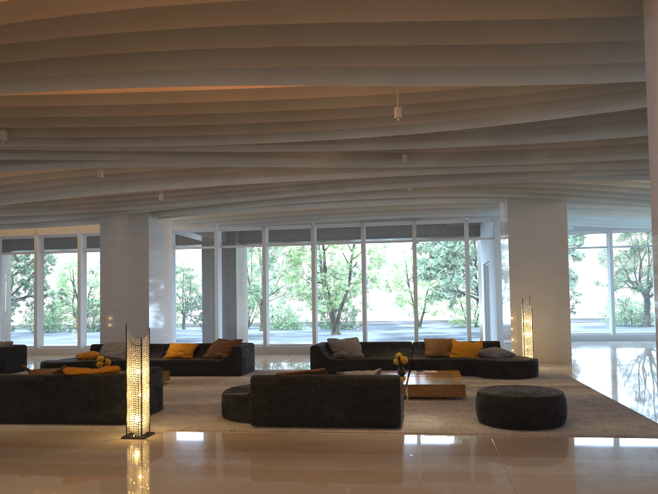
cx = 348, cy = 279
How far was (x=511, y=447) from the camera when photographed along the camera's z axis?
17.5 ft

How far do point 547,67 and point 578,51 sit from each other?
35 centimetres

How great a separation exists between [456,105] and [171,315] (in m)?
10.3

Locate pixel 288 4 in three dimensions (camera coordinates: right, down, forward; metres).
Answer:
(-0.51, -2.33, 4.83)

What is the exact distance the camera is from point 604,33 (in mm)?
5082

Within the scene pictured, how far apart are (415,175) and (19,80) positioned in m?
5.94

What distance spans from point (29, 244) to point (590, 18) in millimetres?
16671

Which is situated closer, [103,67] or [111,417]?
[103,67]

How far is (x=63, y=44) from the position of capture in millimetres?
5211

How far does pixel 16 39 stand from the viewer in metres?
5.09

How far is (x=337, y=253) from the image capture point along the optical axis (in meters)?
15.7

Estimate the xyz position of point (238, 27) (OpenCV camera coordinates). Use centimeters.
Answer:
(-99, -225, 508)

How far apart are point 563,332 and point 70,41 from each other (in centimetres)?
1057

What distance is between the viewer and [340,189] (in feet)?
35.7

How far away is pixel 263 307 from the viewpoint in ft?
51.4

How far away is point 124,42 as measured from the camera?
515 cm

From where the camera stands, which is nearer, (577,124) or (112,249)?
(577,124)

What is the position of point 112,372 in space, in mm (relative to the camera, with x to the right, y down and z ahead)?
(-2803, 1091, 6751)

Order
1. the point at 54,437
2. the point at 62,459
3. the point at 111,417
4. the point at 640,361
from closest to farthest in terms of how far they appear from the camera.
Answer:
the point at 62,459
the point at 54,437
the point at 111,417
the point at 640,361

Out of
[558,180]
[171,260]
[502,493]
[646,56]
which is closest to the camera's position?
[502,493]

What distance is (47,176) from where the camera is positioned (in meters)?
10.6

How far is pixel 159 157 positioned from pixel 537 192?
24.8 feet
